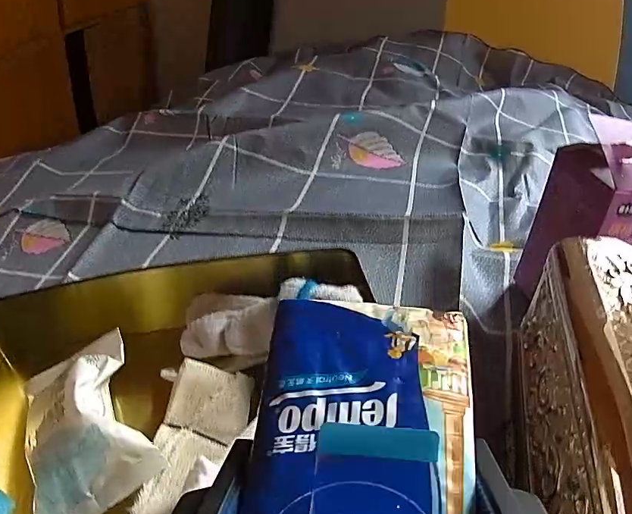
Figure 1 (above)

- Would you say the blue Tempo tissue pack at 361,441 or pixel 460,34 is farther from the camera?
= pixel 460,34
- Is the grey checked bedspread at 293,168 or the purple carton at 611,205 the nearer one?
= purple carton
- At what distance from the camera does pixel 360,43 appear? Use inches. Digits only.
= 34.5
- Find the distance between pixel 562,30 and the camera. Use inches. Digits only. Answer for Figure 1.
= 31.5
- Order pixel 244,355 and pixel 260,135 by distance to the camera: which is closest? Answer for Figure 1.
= pixel 244,355
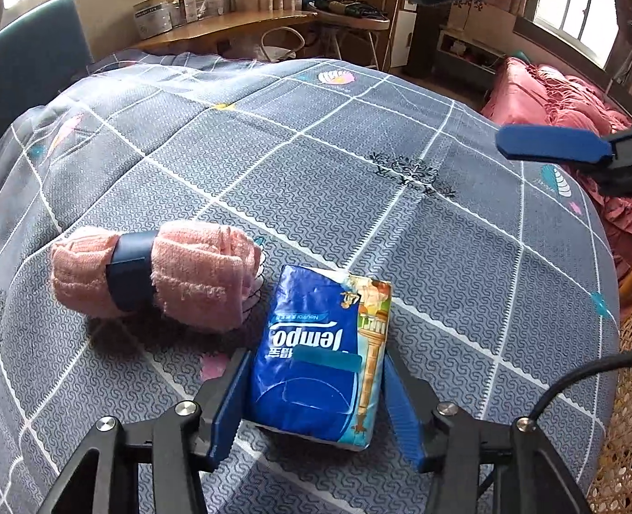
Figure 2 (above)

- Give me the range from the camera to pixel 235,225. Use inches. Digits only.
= 7.2
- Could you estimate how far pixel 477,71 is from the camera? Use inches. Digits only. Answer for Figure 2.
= 63.4
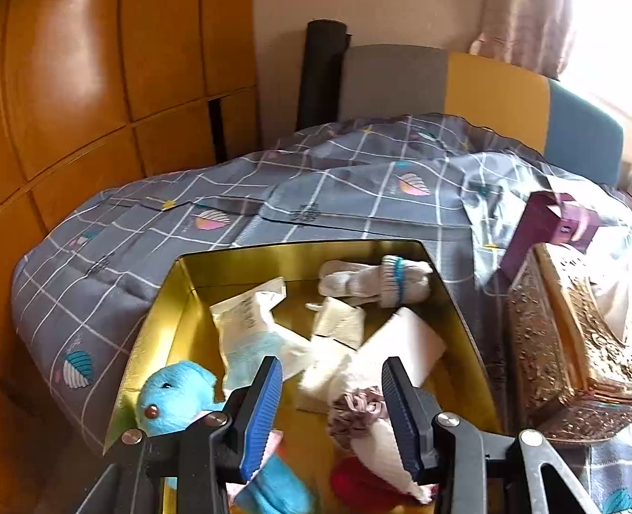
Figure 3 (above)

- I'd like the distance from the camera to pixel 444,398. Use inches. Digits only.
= 8.3
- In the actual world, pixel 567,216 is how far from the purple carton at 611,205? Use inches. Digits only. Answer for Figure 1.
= 1.5
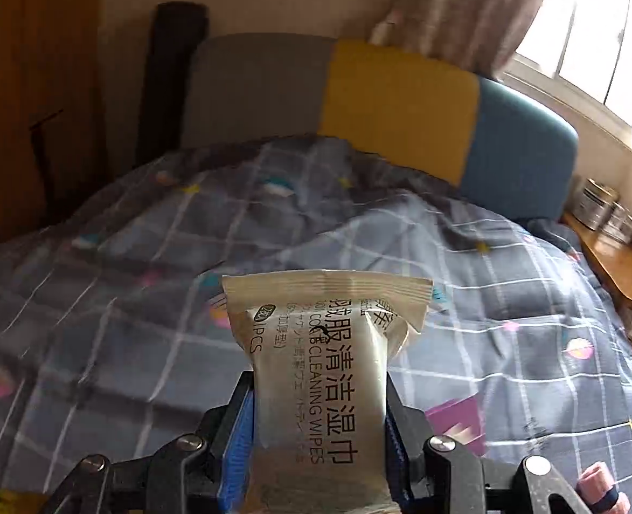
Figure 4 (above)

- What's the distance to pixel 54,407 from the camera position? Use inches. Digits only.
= 11.0
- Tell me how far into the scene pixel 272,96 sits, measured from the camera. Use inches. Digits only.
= 30.4
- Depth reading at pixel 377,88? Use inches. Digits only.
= 29.4
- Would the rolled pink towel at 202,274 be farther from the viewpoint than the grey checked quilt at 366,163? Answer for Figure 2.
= no
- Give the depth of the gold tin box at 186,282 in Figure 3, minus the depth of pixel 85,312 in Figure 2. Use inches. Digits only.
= 7.9
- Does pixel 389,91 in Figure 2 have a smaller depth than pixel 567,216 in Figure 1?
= no
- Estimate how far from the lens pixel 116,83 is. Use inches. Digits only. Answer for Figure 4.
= 38.5
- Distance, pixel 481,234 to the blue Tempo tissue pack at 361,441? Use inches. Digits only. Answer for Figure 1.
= 13.7
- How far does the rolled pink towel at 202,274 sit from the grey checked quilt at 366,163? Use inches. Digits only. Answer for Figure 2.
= 6.5
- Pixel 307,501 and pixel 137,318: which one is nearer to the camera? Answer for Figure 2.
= pixel 307,501
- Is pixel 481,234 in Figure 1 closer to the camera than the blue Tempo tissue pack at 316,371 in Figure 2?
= no
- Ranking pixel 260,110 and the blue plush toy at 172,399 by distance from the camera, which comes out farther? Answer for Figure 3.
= pixel 260,110
